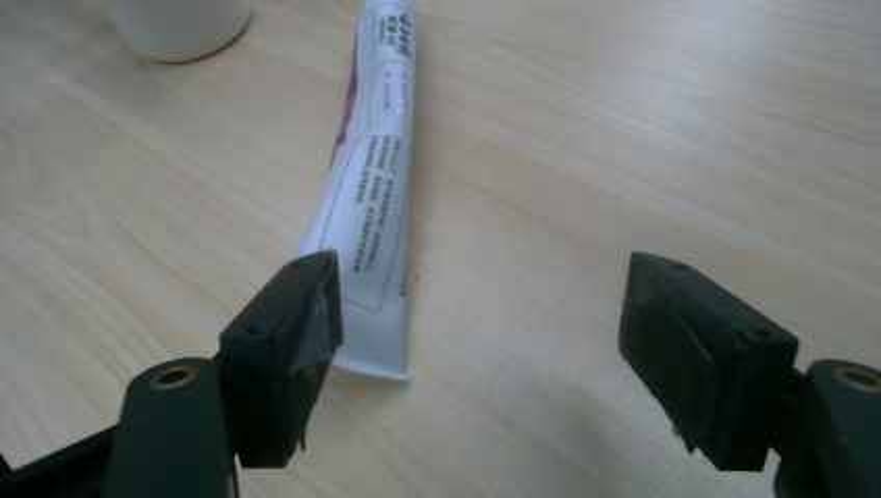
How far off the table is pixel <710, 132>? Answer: 0.000 metres
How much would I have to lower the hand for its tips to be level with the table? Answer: 0.041 metres
